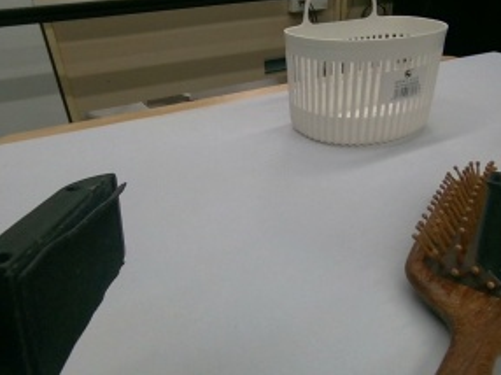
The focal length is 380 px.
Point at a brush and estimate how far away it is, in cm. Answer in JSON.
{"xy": [493, 330], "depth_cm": 16.6}
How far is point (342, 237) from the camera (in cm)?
25.2
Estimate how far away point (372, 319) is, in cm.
19.4
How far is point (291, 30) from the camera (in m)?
0.39
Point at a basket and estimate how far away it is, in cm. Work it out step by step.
Position in the image: (361, 62)
Edges: (285, 43), (434, 75)
Size in the image = √((434 − 285)² + (75 − 43)²) = 152 px
Actual size ≈ 14.3 cm
Distance = focal length × actual size ÷ size in the image = 380 × 14.3 ÷ 152 = 35.8 cm
